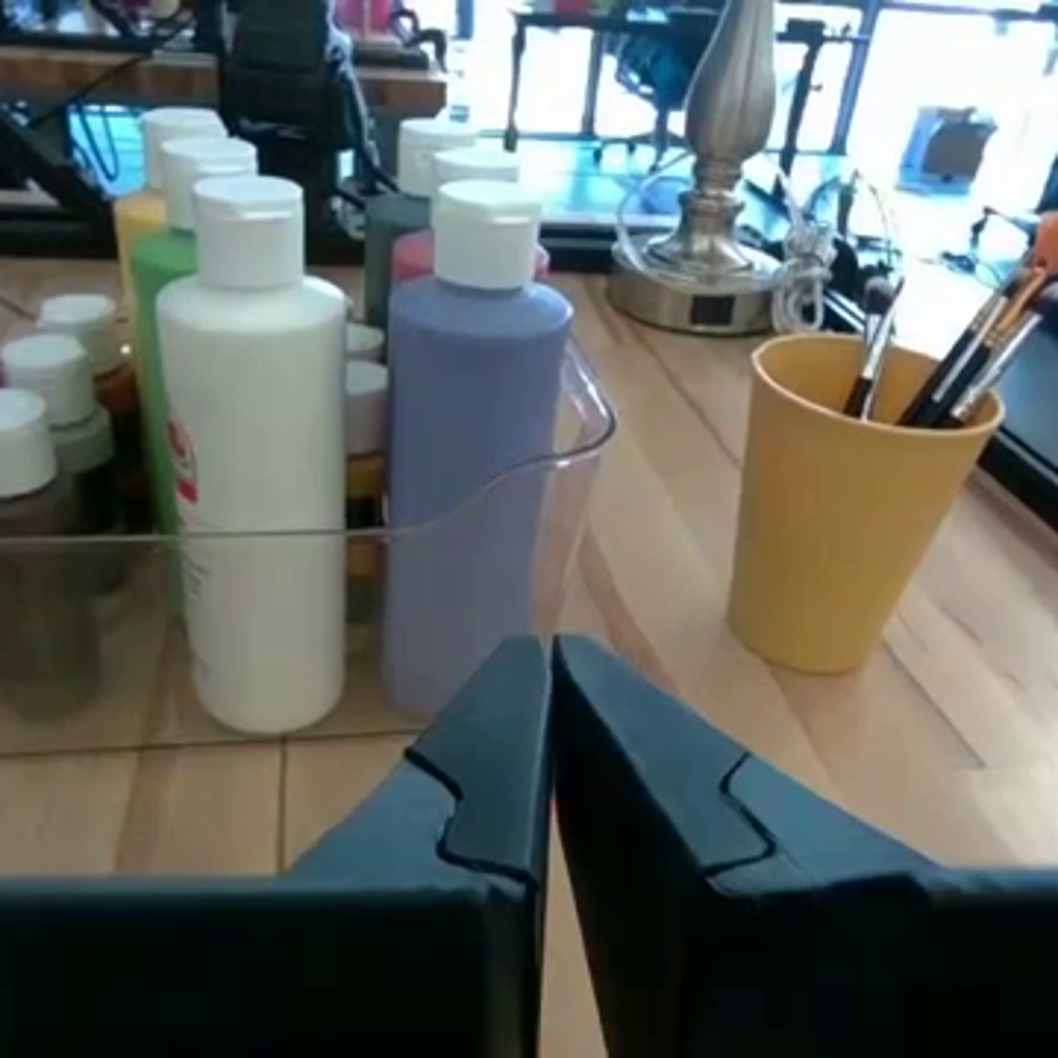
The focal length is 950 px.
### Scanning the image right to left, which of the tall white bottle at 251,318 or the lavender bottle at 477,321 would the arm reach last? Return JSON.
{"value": "the tall white bottle"}

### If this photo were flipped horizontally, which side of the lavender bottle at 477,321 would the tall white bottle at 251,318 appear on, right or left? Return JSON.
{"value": "right"}

